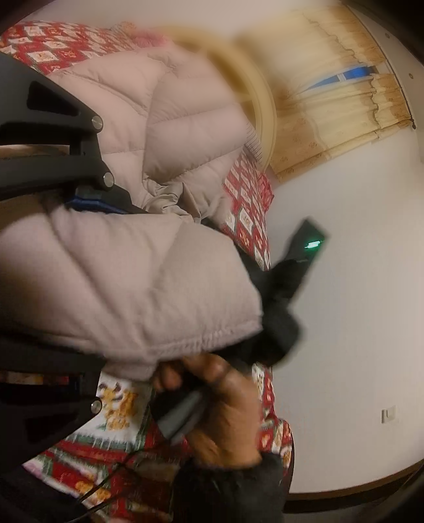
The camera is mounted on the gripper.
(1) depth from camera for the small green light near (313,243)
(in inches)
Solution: 5 inches or so.
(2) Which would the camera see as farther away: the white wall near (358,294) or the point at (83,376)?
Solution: I'd go with the white wall near (358,294).
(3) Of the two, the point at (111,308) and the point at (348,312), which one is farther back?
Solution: It's the point at (348,312).
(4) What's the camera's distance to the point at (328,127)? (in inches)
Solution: Close to 47 inches.
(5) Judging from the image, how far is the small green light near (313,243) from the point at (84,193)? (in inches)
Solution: I get 5 inches.
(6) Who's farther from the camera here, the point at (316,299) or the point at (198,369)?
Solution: The point at (316,299) is more distant.
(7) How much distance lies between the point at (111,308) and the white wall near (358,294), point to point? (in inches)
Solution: I get 58 inches.
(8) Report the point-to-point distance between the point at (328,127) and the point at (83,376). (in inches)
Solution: Estimated: 82 inches.
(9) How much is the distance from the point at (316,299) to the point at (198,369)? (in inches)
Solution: I'd say 57 inches.
